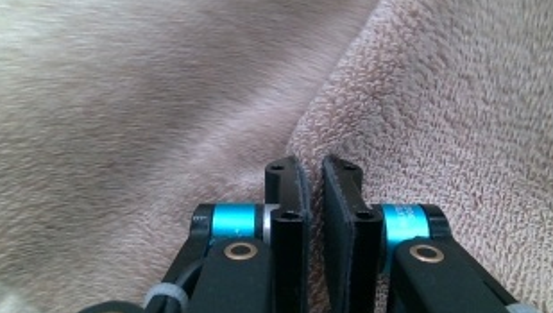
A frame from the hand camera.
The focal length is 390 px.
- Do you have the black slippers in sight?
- No.
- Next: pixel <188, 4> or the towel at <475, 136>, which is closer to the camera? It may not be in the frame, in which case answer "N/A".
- The closer one is the towel at <475, 136>.
